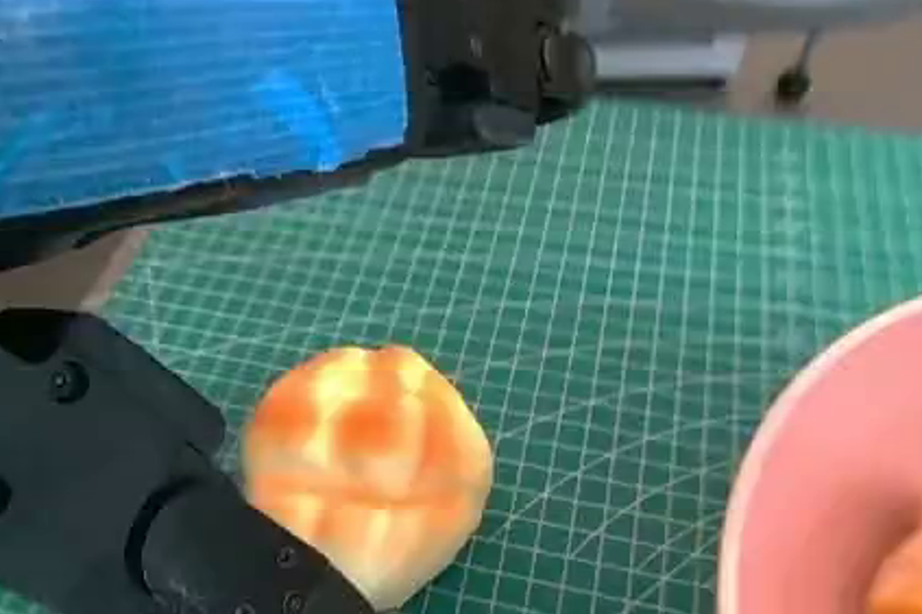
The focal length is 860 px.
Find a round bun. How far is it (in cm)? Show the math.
Position in the image: (369, 447)
Edge pixels: (277, 379), (467, 540)
Apparent span = √((467 - 277)² + (540 - 379)²) = 249 px
True span ≈ 7.1 cm
Distance = focal length × true span / apparent span = 860 × 7.1 / 249 = 24.5 cm
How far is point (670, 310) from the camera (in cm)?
32.6
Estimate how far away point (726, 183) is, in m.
0.370
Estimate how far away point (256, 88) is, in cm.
7.3
